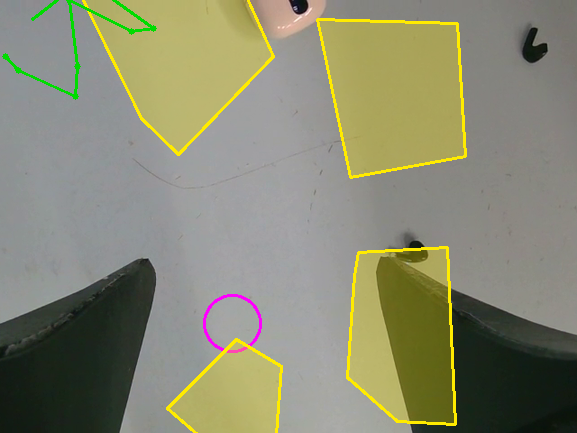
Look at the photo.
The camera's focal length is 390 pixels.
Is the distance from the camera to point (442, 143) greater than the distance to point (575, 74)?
no

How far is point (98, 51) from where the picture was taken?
~8.8 inches

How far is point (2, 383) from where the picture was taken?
~2.5 inches

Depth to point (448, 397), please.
~3.6 inches

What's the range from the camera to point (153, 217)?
~9.6 inches

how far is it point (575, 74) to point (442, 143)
~7.2 inches

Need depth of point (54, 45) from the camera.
~8.4 inches

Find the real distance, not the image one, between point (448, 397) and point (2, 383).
~3.6 inches

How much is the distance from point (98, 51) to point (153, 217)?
~4.1 inches

